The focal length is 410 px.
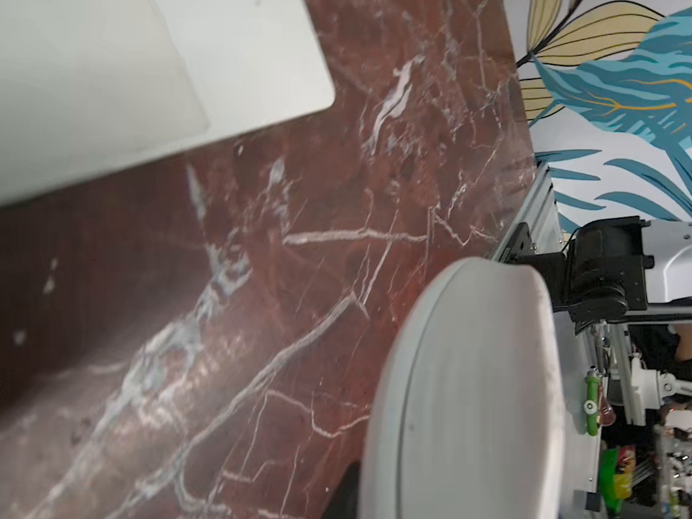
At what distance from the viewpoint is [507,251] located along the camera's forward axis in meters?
0.454

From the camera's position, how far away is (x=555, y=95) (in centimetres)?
60.2

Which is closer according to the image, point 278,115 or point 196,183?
point 196,183

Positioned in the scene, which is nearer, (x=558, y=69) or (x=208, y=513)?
(x=208, y=513)

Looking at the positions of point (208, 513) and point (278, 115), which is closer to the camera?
point (208, 513)

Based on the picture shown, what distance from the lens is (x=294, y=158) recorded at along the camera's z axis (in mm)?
231

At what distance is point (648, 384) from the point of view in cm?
110.1

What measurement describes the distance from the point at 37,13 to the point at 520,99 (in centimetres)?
56.7

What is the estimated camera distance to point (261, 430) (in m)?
0.206

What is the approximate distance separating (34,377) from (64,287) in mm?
26

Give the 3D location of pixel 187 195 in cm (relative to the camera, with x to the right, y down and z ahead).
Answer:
(-6.2, -2.5, 18.7)

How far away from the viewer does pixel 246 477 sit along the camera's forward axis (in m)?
0.199

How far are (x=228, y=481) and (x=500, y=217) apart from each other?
0.385 m

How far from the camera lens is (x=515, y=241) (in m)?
0.469

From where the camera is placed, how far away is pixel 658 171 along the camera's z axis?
56.0 centimetres

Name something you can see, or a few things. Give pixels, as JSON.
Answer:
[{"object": "white wireless mouse", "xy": [473, 417]}]

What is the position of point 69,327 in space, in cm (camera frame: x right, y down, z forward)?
(-8.6, 2.0, 15.7)

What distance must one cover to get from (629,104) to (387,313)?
54.7cm
